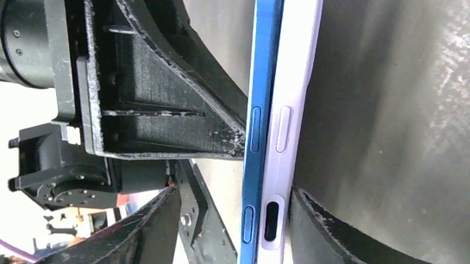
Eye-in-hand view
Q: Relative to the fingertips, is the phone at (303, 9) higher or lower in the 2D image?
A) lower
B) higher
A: B) higher
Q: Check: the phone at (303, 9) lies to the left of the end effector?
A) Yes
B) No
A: B) No
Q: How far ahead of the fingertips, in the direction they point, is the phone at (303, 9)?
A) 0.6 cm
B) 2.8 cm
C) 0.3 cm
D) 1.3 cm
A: B) 2.8 cm
